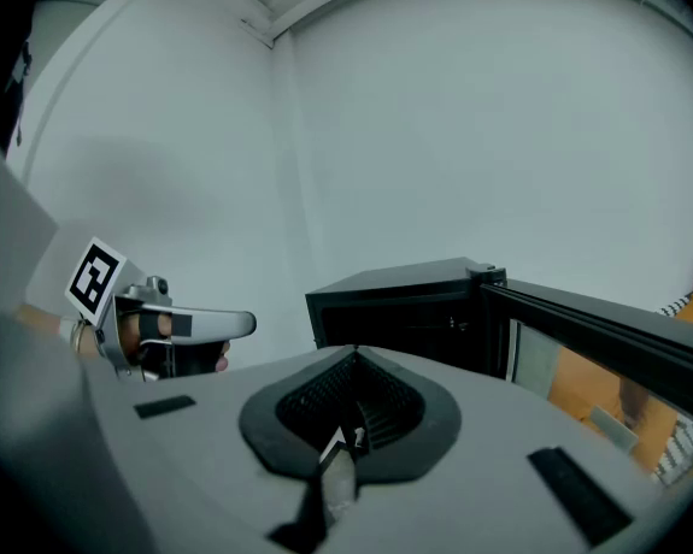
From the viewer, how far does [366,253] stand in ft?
2.250

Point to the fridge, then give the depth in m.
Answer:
(395, 308), 0.334 m

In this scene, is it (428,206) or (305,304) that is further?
(305,304)

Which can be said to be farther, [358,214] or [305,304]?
[305,304]

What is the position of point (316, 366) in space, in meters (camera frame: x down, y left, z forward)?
(0.045, 0.015, 0.086)

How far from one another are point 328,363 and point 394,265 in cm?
59.3

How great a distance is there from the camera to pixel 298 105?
0.682 m

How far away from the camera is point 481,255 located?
1.669ft

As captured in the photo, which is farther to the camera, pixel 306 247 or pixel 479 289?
pixel 306 247

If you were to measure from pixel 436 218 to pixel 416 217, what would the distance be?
0.071 meters

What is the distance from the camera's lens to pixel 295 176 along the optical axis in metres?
0.734

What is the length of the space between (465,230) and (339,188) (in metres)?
0.503

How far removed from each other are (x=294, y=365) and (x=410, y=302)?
0.853 feet

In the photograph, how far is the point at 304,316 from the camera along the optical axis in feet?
2.703

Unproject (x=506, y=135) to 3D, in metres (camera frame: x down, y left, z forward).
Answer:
(-0.464, -0.533, 0.368)

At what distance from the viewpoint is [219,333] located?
142mm

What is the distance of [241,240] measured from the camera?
2.073 feet

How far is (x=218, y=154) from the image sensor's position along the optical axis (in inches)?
20.98
